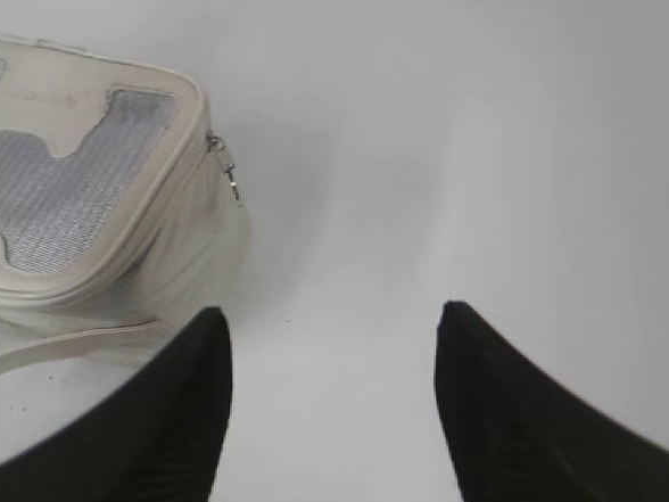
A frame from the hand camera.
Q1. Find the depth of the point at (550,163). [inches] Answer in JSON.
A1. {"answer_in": 16.7}

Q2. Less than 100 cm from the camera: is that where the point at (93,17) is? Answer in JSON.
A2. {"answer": true}

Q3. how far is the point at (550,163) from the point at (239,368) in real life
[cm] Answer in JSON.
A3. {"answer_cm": 27.4}

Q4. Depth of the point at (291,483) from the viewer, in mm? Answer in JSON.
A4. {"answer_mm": 340}

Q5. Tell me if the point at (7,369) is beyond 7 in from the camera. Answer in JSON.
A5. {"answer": true}

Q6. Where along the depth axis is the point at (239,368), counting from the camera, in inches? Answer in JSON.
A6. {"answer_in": 14.6}

